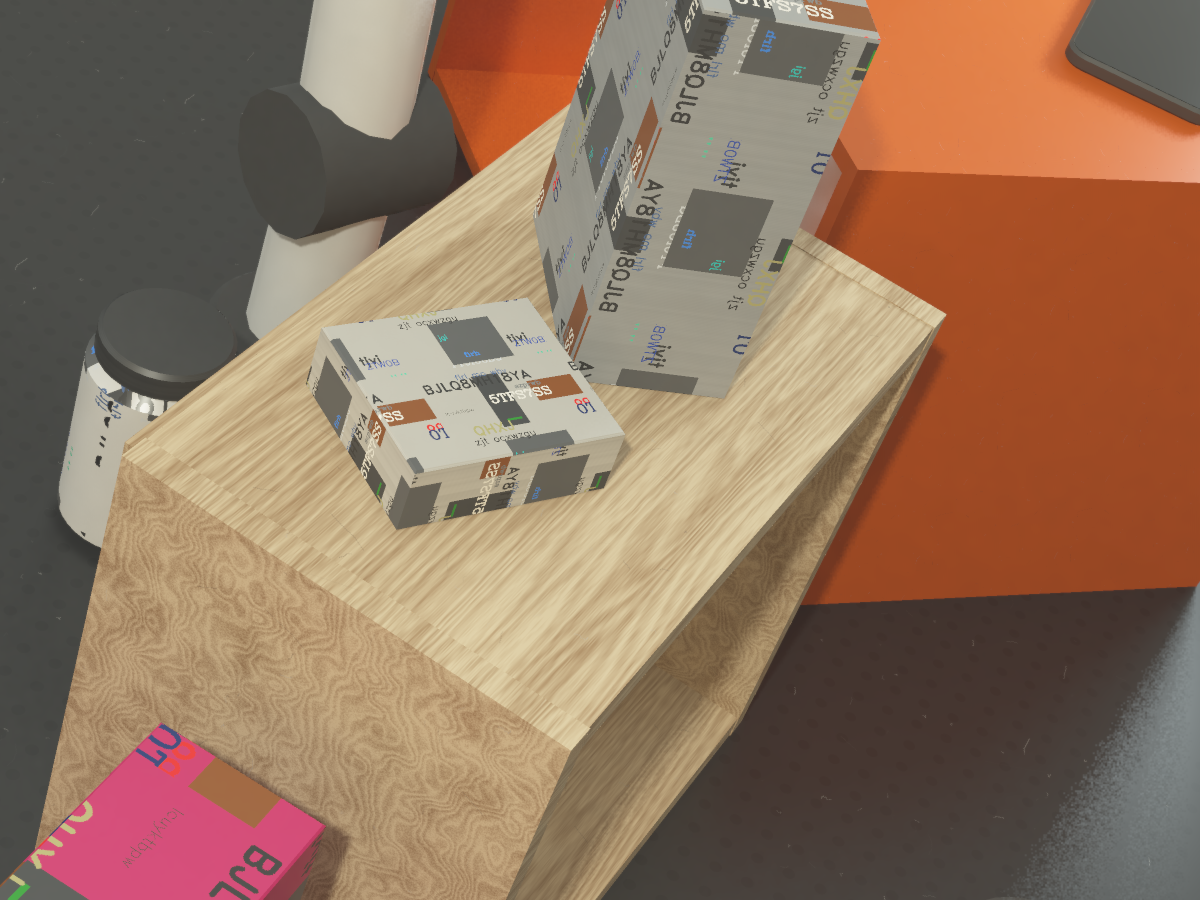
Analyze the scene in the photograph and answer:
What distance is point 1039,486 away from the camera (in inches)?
46.97

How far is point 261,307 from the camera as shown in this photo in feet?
3.82

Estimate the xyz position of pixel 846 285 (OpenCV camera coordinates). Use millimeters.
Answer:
(98, -65, 964)

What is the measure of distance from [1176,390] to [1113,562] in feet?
0.41

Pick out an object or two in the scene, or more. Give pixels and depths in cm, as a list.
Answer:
- box (690, 178): 81.4 cm

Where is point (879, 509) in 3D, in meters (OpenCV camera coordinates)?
(0.134, 0.029, 1.166)

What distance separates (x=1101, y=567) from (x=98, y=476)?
1.713 feet

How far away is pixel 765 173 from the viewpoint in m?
0.82

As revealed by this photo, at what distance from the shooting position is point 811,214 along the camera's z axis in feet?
4.58

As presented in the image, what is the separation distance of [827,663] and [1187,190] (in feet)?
0.94

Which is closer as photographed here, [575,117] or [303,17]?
[575,117]

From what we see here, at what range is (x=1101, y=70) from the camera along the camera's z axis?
1105 millimetres

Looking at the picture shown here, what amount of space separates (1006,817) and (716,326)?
380 mm

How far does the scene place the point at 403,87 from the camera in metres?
1.08

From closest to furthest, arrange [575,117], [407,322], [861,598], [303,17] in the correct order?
[407,322], [575,117], [861,598], [303,17]

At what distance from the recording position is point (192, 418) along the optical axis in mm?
802

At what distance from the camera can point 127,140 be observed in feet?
4.32

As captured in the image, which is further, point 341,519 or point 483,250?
point 483,250
